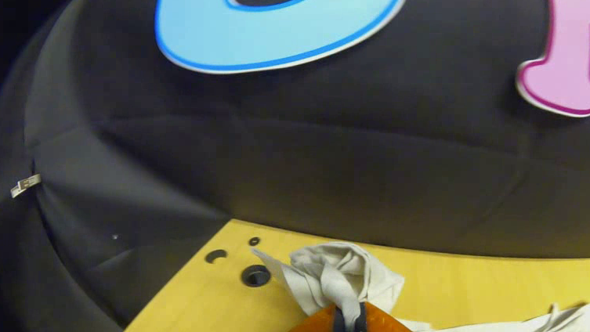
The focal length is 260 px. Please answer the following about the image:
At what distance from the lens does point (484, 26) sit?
14.5 cm

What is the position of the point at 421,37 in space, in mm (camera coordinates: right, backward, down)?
(104, -180, -138)

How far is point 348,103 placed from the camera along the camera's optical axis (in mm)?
250

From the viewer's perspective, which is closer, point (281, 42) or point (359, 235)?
point (281, 42)

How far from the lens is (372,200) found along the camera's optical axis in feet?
1.10

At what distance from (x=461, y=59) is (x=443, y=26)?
4.1 cm

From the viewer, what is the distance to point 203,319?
285 millimetres

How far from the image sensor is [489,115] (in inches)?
7.54

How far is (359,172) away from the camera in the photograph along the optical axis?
1.014 ft

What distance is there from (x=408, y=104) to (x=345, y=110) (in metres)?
0.07

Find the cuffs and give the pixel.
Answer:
(338, 276)

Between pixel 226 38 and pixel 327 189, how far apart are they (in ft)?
0.86

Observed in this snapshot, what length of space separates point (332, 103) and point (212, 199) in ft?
1.06

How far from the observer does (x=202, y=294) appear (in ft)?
1.09

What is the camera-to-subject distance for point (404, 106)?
8.97 inches

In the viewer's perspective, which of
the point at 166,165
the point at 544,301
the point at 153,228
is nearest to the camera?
the point at 544,301

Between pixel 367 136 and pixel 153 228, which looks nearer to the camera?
pixel 367 136

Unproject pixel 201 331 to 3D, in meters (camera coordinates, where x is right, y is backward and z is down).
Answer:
(-0.150, -0.263, 0.250)
